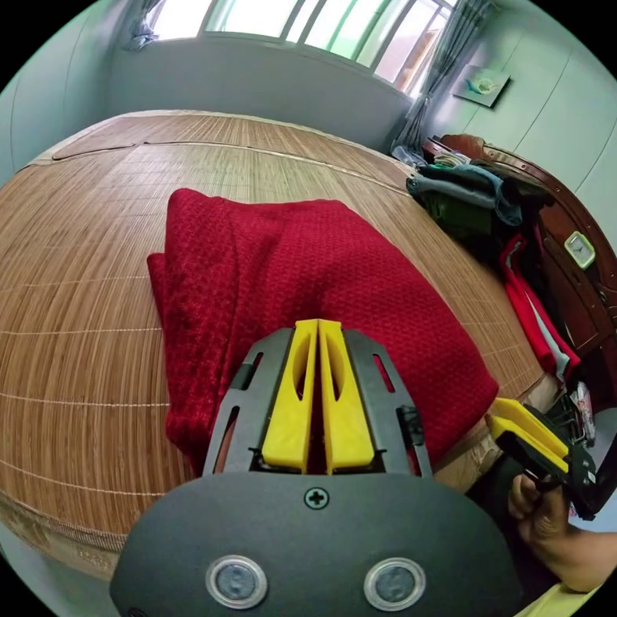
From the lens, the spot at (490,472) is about 211 millimetres away.
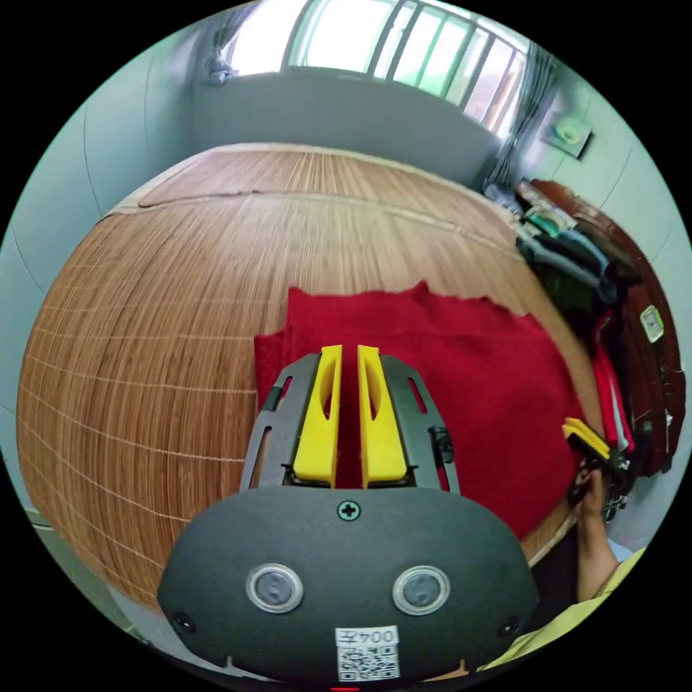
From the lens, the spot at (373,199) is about 529 millimetres away.
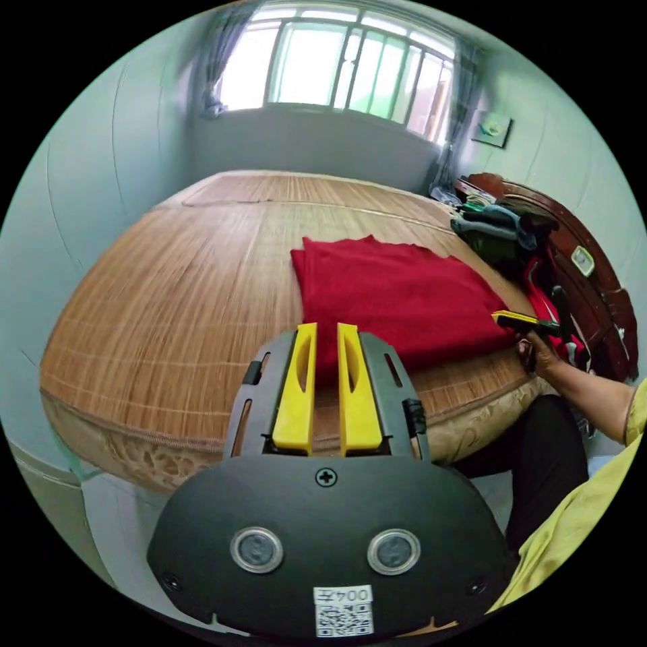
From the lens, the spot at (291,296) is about 379 millimetres away.
